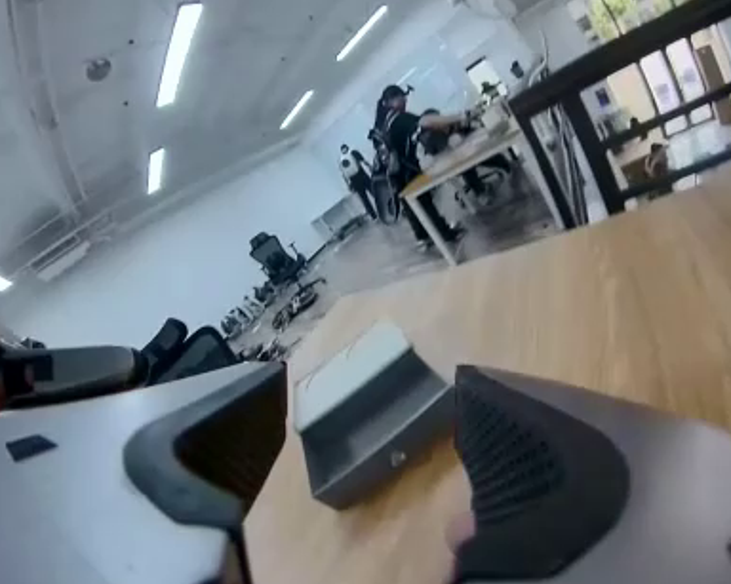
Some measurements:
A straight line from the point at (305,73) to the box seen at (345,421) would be 21.9 ft long.
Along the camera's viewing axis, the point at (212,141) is 16.4 ft out.
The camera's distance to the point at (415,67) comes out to 13.8 ft.
